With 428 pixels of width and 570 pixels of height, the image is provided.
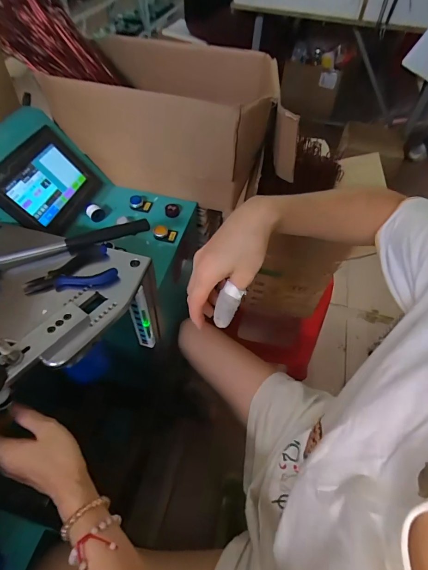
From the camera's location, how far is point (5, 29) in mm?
609

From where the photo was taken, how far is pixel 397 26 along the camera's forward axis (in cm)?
165.3

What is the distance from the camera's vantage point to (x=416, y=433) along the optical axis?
0.772 ft

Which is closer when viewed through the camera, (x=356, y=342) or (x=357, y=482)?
(x=357, y=482)

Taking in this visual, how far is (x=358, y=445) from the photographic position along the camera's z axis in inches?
11.19

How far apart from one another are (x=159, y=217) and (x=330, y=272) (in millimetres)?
378

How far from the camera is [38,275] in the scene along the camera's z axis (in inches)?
19.74

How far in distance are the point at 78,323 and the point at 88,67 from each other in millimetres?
587

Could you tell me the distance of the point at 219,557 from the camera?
49.7 cm

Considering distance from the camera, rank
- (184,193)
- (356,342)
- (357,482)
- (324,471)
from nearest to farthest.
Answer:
(357,482), (324,471), (184,193), (356,342)

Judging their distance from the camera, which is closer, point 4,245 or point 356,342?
point 4,245

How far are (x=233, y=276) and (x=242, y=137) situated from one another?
387mm

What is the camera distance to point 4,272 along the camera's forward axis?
0.49 metres

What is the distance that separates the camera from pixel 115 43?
28.96 inches

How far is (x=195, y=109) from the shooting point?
0.58 m

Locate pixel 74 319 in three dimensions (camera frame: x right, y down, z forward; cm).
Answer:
(-18.0, 4.4, 43.0)

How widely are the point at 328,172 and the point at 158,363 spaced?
685mm

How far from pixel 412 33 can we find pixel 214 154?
5.511 ft

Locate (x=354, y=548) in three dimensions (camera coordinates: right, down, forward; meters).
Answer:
(0.098, 0.183, 0.232)

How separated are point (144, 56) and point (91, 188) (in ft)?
1.08

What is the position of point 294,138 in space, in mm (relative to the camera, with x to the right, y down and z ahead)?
(147, -267, 607)

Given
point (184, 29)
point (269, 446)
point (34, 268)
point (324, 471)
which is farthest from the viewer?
point (184, 29)

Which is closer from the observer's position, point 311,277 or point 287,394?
point 287,394
